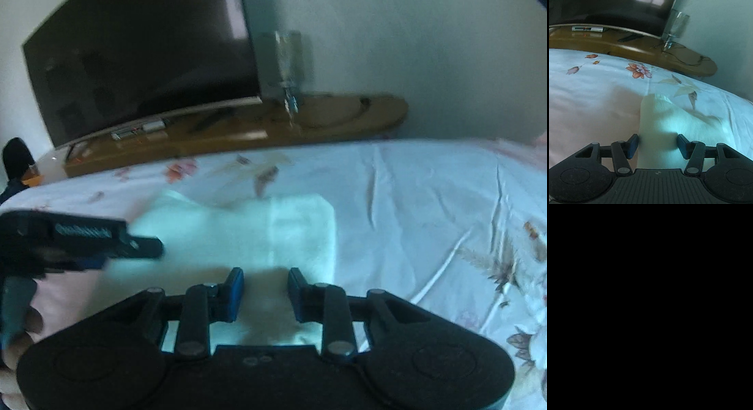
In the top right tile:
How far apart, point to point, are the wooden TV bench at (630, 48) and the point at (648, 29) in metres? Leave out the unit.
0.183

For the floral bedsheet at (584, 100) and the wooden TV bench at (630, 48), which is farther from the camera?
wooden TV bench

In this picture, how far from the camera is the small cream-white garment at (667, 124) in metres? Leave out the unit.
0.150

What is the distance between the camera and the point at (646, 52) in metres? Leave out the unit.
0.600

